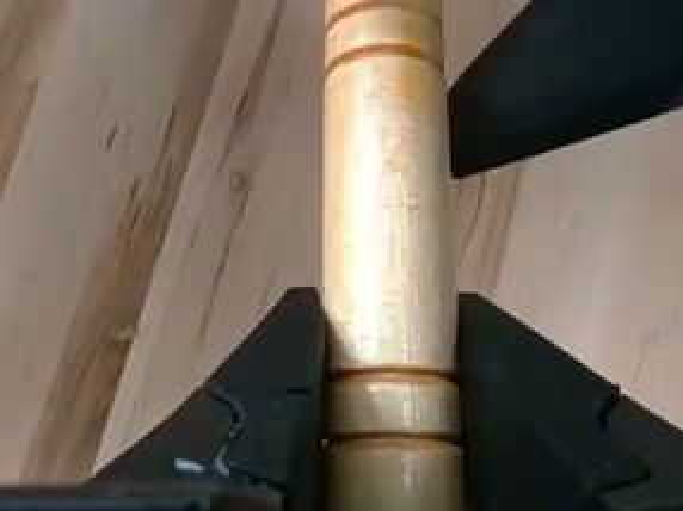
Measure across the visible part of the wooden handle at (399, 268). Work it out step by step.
Physical size ≈ 1.6 cm
Edges: (323, 268), (452, 268)
Apparent size = 452 - 323 = 129 px
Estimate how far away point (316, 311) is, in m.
0.096
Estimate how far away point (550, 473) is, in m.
0.062
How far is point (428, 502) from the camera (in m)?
0.081
